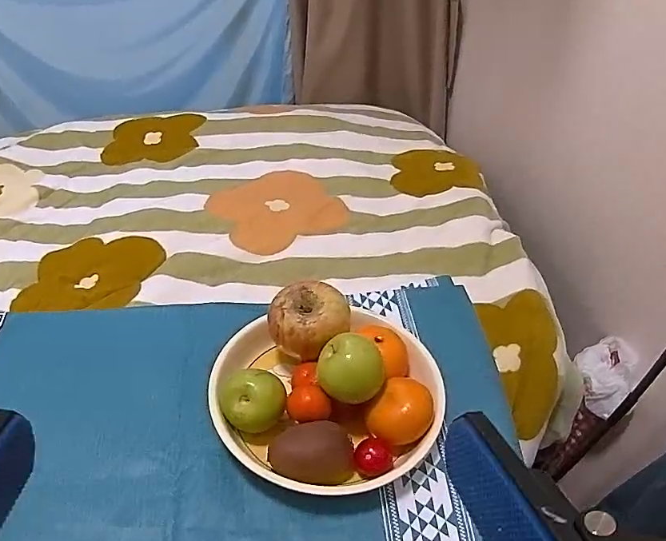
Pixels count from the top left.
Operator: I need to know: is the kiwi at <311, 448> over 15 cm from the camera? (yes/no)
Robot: Yes
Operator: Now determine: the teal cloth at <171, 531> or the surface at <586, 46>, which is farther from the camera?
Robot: The surface at <586, 46>
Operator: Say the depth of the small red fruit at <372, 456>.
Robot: ~35.3 cm
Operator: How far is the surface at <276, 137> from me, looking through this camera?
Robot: ~120.4 cm
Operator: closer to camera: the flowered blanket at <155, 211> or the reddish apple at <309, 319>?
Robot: The reddish apple
